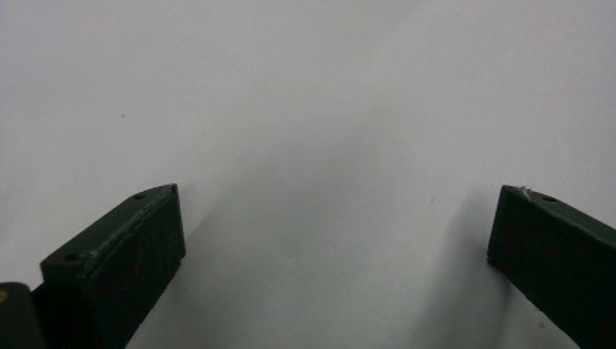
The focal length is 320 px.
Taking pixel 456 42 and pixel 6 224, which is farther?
pixel 456 42

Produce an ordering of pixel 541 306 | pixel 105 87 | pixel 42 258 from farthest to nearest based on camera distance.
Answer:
pixel 105 87 → pixel 42 258 → pixel 541 306

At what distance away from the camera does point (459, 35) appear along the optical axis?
146mm

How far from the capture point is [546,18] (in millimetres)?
151

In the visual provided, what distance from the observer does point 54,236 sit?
10.5 centimetres

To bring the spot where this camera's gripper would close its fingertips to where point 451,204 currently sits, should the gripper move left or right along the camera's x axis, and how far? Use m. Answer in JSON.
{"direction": "right", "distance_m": 0.041}

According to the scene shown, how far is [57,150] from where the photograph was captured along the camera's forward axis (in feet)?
0.390

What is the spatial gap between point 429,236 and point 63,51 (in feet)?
0.562

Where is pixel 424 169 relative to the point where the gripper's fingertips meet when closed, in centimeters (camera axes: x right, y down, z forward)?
(3.4, -0.9, 0.3)

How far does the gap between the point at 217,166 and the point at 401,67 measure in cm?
8.9

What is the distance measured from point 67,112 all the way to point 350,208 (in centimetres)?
11.9

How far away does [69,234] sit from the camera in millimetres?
105

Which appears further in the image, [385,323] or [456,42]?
[456,42]

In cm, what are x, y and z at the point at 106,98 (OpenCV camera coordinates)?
(-8.3, -3.2, 12.9)

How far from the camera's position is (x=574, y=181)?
11.5 cm

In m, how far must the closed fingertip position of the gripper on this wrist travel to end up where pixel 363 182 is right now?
0.012

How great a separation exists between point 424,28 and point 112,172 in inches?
5.83

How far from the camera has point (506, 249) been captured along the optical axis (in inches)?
3.30

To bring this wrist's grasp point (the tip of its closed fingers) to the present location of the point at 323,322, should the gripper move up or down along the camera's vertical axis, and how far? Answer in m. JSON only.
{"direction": "down", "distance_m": 0.037}

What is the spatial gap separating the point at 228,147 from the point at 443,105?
0.088 meters

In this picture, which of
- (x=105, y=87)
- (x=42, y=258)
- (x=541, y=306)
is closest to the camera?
(x=541, y=306)

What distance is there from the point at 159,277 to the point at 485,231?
0.102m

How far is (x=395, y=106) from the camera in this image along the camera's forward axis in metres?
0.129

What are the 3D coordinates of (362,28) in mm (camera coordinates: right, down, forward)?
(25, -69, 148)

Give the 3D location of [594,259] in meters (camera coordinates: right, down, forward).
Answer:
(0.057, 0.017, 0.062)

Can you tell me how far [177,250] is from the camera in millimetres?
94
